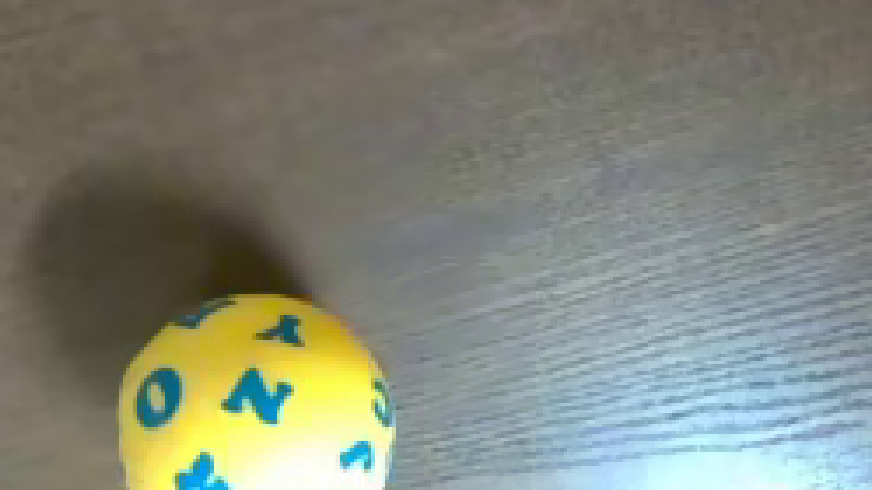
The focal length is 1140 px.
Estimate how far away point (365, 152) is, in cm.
30.3
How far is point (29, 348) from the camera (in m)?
0.303
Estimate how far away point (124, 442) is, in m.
0.260
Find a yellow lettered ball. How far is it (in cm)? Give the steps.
Pixel: (257, 432)
Edges: (120, 435), (393, 435)
Apparent size = 393 - 120 = 273 px
Real size ≈ 6.2 cm
Distance from the camera = focal length · real size / apparent size = 1140 · 6.2 / 273 = 25.9 cm
